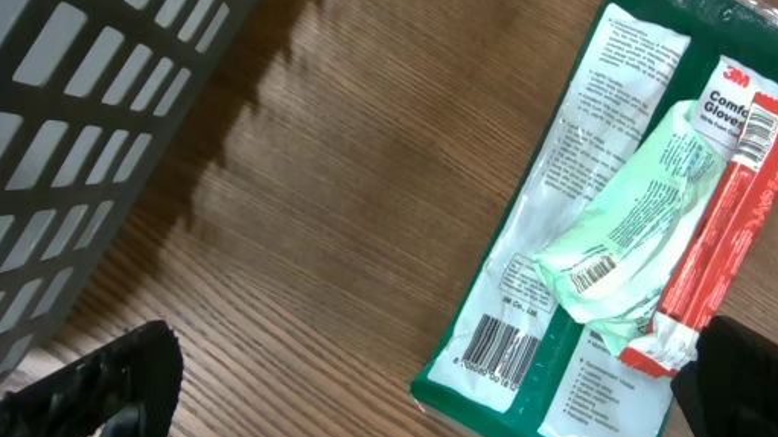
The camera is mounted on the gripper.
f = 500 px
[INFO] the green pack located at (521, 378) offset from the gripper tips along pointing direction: 122 mm
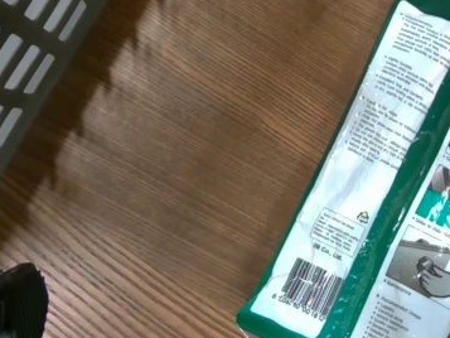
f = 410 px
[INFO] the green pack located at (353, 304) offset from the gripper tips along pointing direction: 126 mm
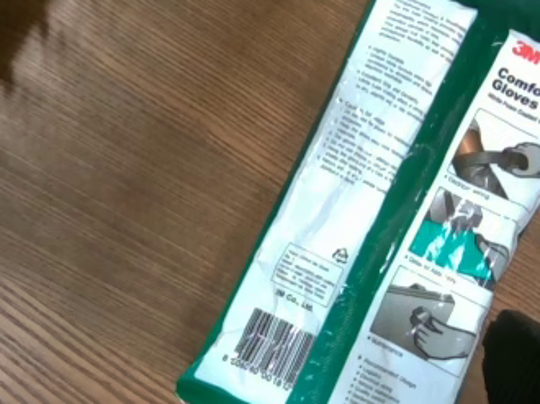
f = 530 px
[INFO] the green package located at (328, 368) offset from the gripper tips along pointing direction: 124 mm
